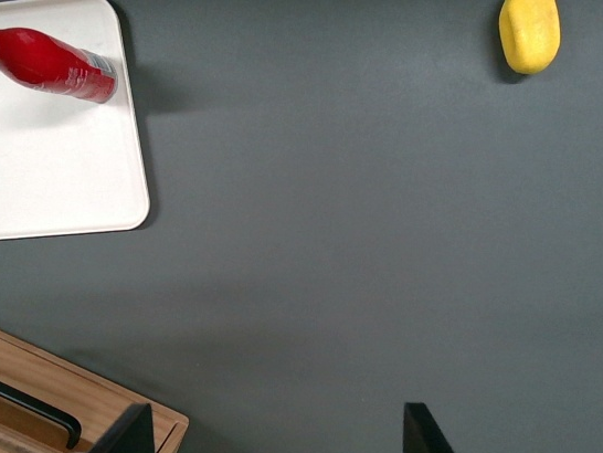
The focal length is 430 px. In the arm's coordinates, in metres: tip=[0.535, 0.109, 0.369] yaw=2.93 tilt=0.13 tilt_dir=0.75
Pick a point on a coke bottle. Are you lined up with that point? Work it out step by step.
Coke bottle: pixel (43, 63)
Spot straight below the gripper: (316, 237)
Gap right in the picture ≈ -0.239 m
Gap up in the picture ≈ 0.183 m
Picture right, in the arm's axes = (cos(yaw), sin(yaw)) = (cos(2.93), sin(2.93)) = (-0.978, 0.210)
Picture up, in the arm's axes = (-sin(yaw), cos(yaw)) = (-0.210, -0.978)
Move = gap right × picture right + gap up × picture up = -0.239 × (-0.978, 0.210) + 0.183 × (-0.210, -0.978) = (0.195, -0.229) m
Goal = tip + move = (0.535, 0.109) + (0.195, -0.229) = (0.730, -0.120) m
Length of the move = √(0.195² + (-0.229)²) = 0.301 m
Lined up (within 0.02 m)? 0.301 ≥ 0.02, so no
